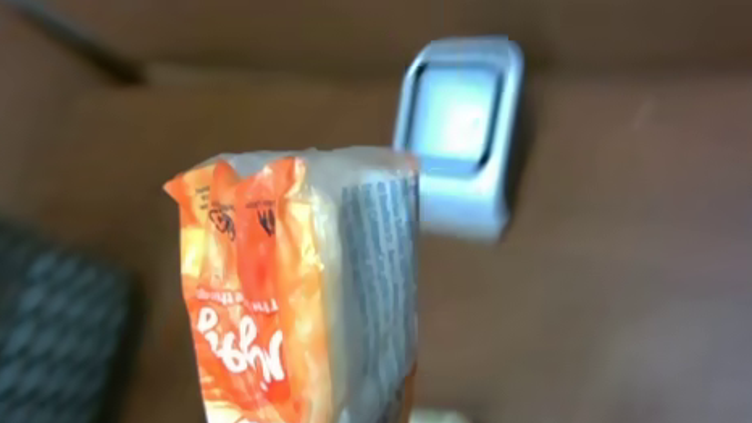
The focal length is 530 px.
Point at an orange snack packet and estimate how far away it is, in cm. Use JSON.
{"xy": [297, 220], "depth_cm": 7.9}
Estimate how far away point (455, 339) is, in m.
0.414
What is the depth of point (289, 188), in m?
0.082
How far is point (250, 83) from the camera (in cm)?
62.1
